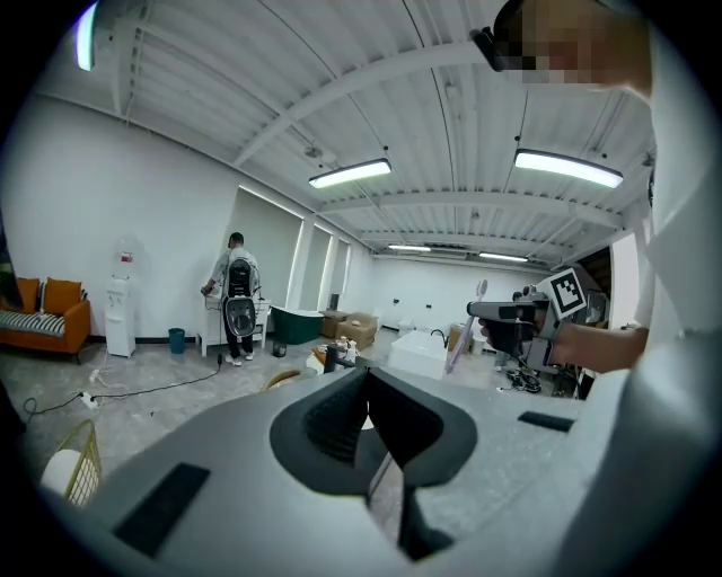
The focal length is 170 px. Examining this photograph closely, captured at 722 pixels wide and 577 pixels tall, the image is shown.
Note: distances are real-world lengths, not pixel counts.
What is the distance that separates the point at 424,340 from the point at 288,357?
2.140m

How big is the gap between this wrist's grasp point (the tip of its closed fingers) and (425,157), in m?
2.274

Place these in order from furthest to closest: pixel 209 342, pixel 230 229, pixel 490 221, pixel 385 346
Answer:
pixel 385 346, pixel 490 221, pixel 230 229, pixel 209 342

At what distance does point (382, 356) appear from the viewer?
3.167 metres

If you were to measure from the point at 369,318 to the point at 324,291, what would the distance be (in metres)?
1.408

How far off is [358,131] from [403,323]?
452.4cm

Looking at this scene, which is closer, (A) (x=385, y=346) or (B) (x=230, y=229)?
(B) (x=230, y=229)

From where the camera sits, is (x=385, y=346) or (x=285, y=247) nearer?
(x=285, y=247)

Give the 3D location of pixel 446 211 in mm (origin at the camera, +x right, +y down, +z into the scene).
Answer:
(1479, -1328, 2731)

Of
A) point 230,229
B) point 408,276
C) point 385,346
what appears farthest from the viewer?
point 408,276

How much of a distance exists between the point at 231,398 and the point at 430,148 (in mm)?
3235

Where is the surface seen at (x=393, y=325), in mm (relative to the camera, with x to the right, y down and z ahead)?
(931, 1254, 5205)

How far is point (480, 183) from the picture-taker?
177.6 cm

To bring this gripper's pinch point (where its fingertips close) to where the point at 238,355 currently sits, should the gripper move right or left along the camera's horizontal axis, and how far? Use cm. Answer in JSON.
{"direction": "left", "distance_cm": 158.1}

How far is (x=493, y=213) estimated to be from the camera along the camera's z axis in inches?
92.02

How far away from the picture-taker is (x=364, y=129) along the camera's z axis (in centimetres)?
137.7

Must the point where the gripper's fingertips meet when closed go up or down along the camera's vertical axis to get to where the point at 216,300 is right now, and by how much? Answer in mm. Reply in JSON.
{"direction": "down", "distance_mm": 139}

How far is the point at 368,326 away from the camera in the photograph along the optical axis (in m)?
3.444

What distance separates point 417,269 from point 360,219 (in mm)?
2335

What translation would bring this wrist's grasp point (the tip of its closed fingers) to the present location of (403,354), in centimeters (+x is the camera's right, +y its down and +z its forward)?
(50.8, 84.6, 197.4)

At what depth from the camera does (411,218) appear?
3.339 meters

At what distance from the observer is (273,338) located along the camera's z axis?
286.3cm

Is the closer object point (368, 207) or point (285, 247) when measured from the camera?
point (368, 207)

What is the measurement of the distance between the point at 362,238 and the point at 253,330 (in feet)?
12.063

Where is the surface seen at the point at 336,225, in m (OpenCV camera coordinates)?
(-0.648, -1.446, 3.978)

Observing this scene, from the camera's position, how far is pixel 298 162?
204.4cm

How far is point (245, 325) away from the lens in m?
1.740
